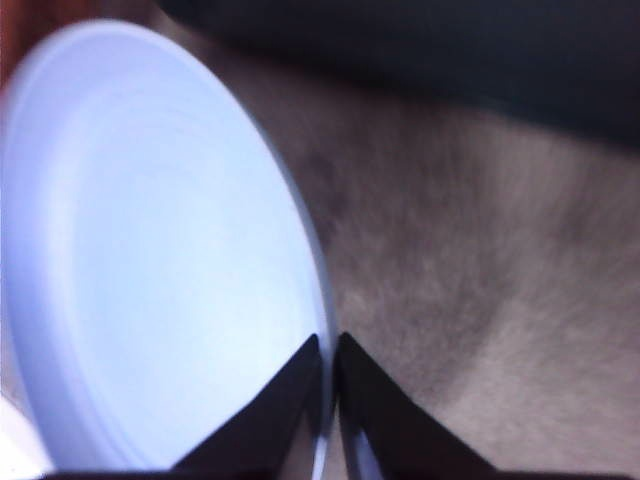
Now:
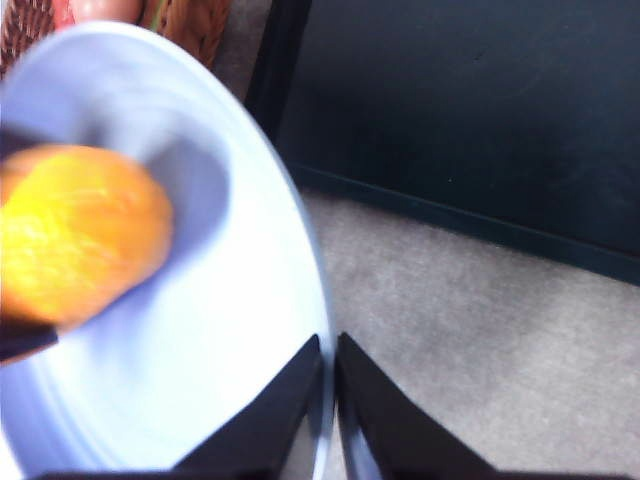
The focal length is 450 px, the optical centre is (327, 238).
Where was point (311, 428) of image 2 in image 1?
on the gripper
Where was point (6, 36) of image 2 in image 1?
out of view
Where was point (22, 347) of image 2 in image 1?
out of view
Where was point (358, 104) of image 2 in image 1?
out of view
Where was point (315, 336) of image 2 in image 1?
on the gripper
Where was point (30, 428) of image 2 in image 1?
out of view
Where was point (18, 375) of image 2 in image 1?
out of view
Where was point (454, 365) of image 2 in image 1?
[421, 267]
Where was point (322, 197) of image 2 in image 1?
[263, 56]
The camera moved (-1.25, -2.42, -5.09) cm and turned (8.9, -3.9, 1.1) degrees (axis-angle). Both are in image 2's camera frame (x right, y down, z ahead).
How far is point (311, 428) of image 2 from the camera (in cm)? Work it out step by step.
In image 1: it moves with the camera, so can't triangulate
Estimated depth ~ 9.2 cm
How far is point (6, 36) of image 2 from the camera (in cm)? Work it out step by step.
In image 1: out of view, so can't triangulate
Estimated depth ~ 34.4 cm
